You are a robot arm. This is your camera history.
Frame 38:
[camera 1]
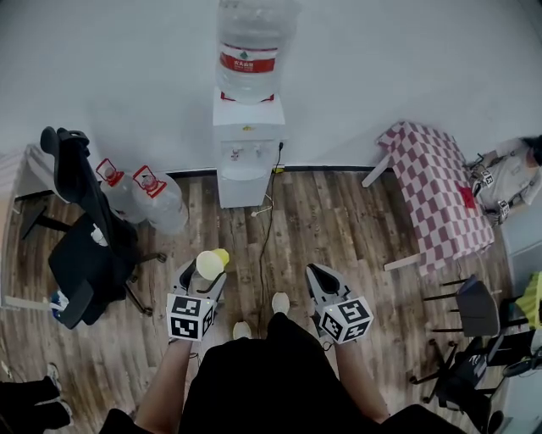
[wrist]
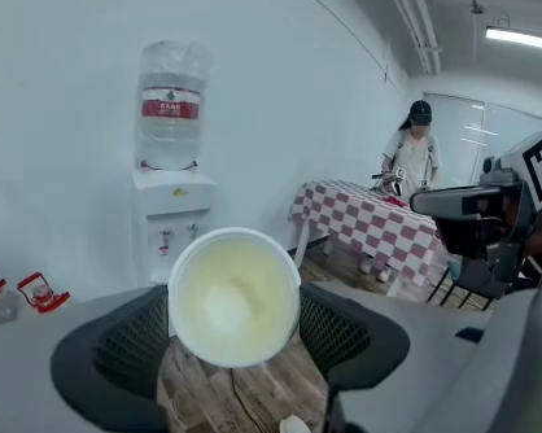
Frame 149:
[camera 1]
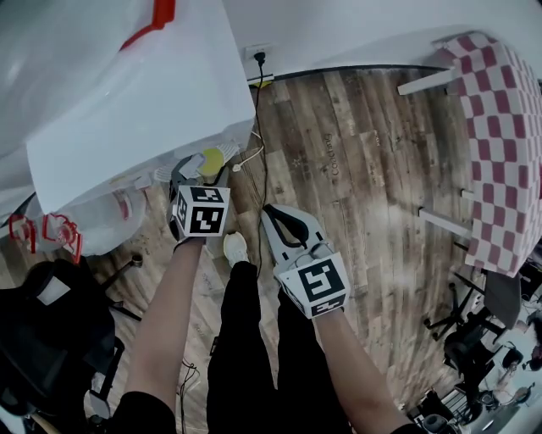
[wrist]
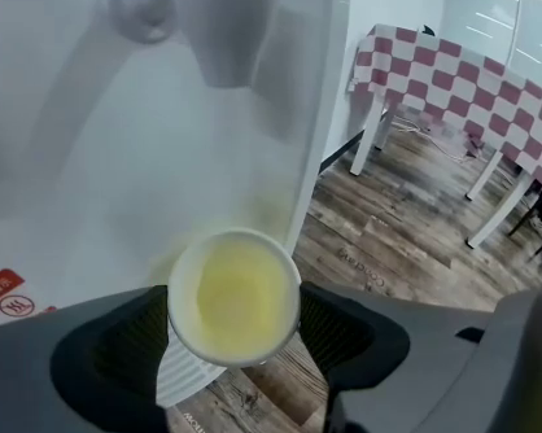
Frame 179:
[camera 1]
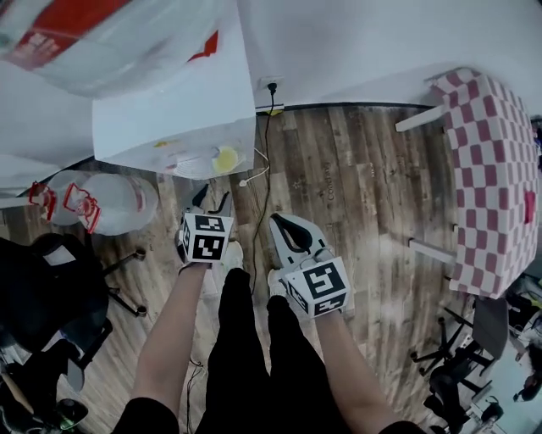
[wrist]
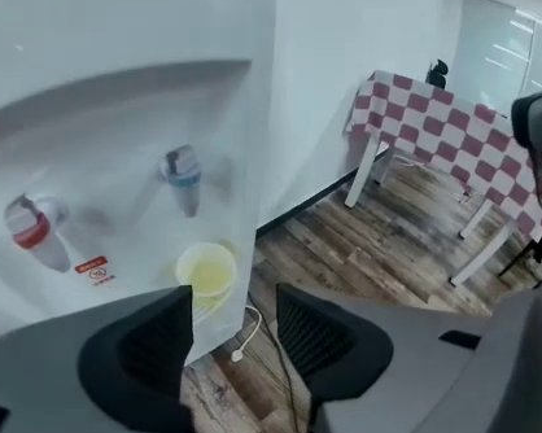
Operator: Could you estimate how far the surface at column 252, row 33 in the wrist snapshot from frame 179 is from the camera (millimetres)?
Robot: 99 millimetres, roughly.
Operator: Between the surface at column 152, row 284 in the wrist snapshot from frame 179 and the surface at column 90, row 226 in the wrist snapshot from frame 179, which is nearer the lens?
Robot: the surface at column 90, row 226 in the wrist snapshot from frame 179
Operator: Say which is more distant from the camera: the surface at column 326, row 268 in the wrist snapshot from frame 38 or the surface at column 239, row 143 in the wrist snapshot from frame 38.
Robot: The surface at column 326, row 268 in the wrist snapshot from frame 38.
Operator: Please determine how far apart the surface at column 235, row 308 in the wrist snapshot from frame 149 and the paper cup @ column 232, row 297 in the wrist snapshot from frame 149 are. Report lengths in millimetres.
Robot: Estimated: 6 millimetres.
